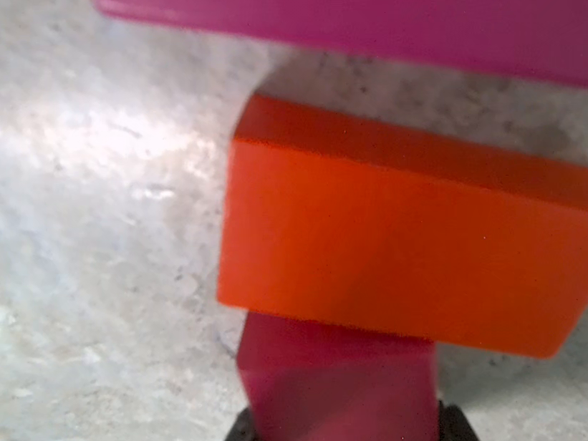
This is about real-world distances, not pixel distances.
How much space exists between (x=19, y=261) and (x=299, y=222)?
5.1 cm

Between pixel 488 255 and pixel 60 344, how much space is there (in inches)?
3.06

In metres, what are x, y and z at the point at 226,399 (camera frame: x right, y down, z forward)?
(-0.013, 0.033, 0.101)

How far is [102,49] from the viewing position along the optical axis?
64mm

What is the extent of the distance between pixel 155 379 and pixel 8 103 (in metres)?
0.054

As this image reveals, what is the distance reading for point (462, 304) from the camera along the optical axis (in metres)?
0.068

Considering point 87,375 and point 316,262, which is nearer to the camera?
point 316,262

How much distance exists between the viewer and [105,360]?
0.097 metres

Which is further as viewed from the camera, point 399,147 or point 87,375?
point 87,375

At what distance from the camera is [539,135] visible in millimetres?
67

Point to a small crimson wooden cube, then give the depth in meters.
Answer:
(335, 402), 0.080 meters

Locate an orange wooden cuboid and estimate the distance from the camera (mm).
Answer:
[410, 247], 64 mm

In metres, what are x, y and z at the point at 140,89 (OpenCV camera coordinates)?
(-0.020, -0.017, 0.067)

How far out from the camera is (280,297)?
0.231 feet

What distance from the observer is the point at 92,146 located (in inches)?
2.85

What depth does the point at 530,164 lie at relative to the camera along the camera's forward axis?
65mm

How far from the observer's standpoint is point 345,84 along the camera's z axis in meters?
0.065

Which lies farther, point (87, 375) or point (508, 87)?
point (87, 375)
